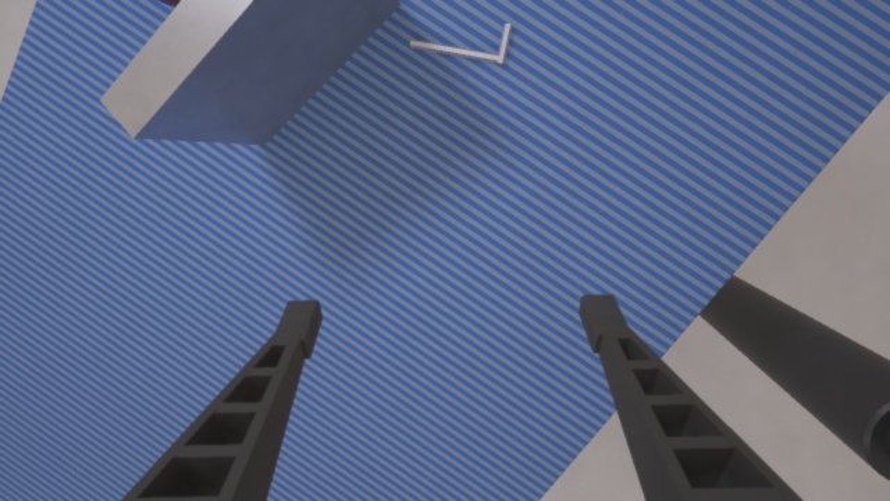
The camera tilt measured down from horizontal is 76 deg.
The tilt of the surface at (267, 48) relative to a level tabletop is 90 deg.
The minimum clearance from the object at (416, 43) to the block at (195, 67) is 2.9cm.
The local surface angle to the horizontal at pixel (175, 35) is 0 deg.
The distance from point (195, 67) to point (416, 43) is 19.4cm.
